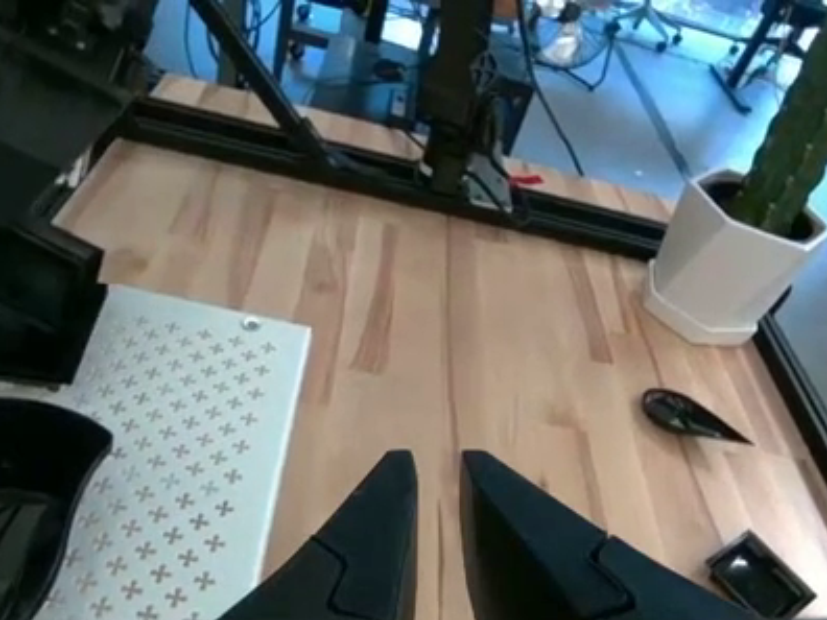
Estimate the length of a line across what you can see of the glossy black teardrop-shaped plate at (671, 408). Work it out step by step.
True size ≈ 8.9 cm
Edge pixels: (641, 401), (742, 435)
Size in pixels = √((742 - 641)² + (435 - 401)²) = 107 px
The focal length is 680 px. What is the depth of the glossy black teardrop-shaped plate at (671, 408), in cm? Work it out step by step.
Distance from the camera = focal length × true size / size in pixels = 680 × 8.9 / 107 = 56.6 cm
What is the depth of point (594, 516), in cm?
51.6
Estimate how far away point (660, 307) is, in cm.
72.4
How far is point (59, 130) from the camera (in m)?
0.276
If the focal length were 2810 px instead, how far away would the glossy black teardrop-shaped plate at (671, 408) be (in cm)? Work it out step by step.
Distance from the camera = focal length × true size / size in pixels = 2810 × 8.9 / 107 = 233.7 cm
